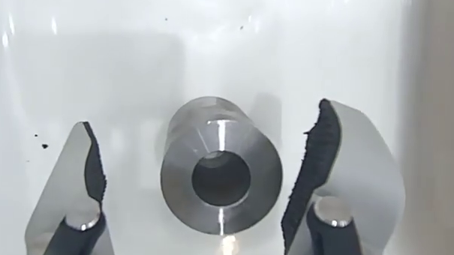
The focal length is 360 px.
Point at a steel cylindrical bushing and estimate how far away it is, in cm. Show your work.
Position in the image: (220, 173)
Endpoints: (164, 157), (281, 177)
Size in the image = sqrt((281 - 164)^2 + (177 - 157)^2) = 119 px
Actual size ≈ 3.7 cm
Depth = focal length * actual size / size in the image = 360 * 3.7 / 119 = 11.2 cm
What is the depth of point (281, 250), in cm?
17.1
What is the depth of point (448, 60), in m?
0.129
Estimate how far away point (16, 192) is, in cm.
16.1
